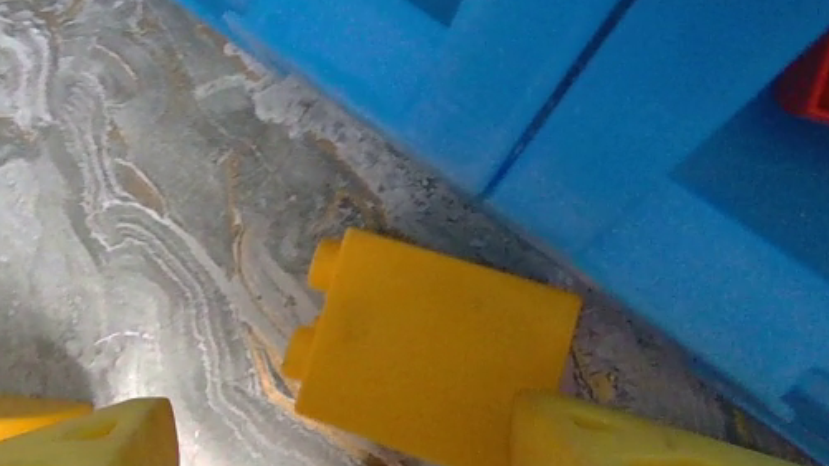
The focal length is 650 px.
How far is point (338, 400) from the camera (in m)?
0.102
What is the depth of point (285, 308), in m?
0.138
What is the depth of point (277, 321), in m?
0.138
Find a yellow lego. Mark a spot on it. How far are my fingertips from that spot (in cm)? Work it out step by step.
Where the fingertips would meet: pixel (343, 425), depth ≈ 9.3 cm
Yellow lego: pixel (417, 357), depth ≈ 10.0 cm
Forward = object depth - fingertip depth = 10.0 - 9.3 = 0.7 cm
Right of the fingertips ≈ 1.2 cm
Down from the fingertips ≈ -0.8 cm
Total distance = √(forward² + right² + down²) = √(0.7² + 1.2² + (-0.8)²) = 1.6 cm
